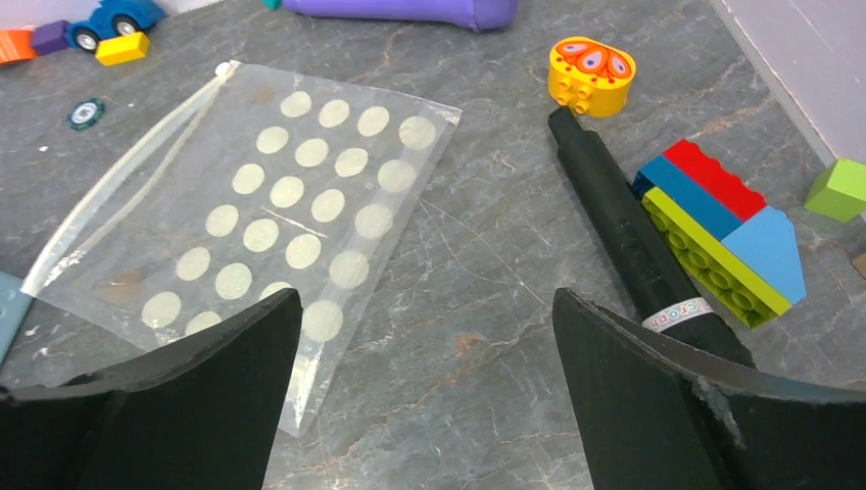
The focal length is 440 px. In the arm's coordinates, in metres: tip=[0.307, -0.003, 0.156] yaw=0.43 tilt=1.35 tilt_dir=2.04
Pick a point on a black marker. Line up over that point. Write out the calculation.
Black marker: at (663, 291)
Spot straight below the gripper: (471, 373)
Offset right in the image ≈ 0.111 m
Offset up in the image ≈ 0.034 m
Image right, in the arm's axes = (cos(yaw), sin(yaw)) = (cos(0.43), sin(0.43)) = (0.909, 0.417)
Image up, in the arm's axes = (-sin(yaw), cos(yaw)) = (-0.417, 0.909)
Move = offset right × image right + offset up × image up = 0.111 × (0.909, 0.417) + 0.034 × (-0.417, 0.909) = (0.087, 0.077) m
Target = tip + move = (0.307, -0.003) + (0.087, 0.077) = (0.394, 0.074) m
Length of the move = √(0.087² + 0.077²) = 0.116 m
Lined up before moving (within 0.02 m)? 0.116 ≥ 0.02, so no
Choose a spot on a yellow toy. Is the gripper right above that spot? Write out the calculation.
Yellow toy: at (593, 68)
Spot straight below the gripper: (471, 373)
Offset right in the image ≈ 0.101 m
Offset up in the image ≈ 0.204 m
Image right, in the arm's axes = (cos(yaw), sin(yaw)) = (cos(0.43), sin(0.43)) = (0.909, 0.417)
Image up, in the arm's axes = (-sin(yaw), cos(yaw)) = (-0.417, 0.909)
Move = offset right × image right + offset up × image up = 0.101 × (0.909, 0.417) + 0.204 × (-0.417, 0.909) = (0.007, 0.228) m
Target = tip + move = (0.307, -0.003) + (0.007, 0.228) = (0.314, 0.225) m
Length of the move = √(0.007² + 0.228²) = 0.228 m
Lined up (within 0.02 m)? 0.228 ≥ 0.02, so no
